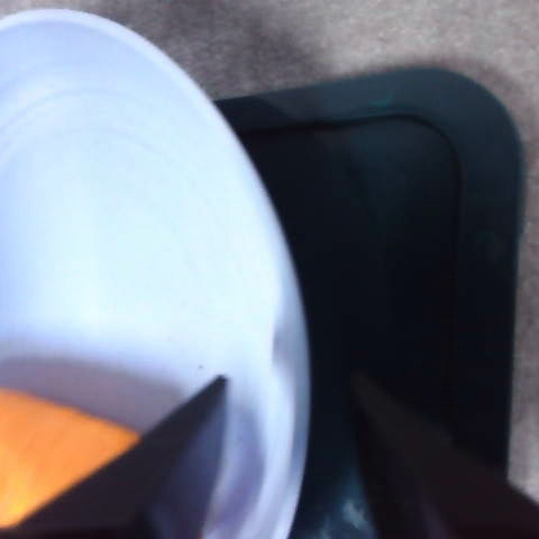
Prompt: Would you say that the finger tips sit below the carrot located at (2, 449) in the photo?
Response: Nope

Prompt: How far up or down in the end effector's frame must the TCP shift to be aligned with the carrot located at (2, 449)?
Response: 0.033 m down

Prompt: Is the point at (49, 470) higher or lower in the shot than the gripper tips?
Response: Lower

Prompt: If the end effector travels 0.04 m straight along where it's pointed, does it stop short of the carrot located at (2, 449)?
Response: Nope

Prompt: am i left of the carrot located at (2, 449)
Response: Nope

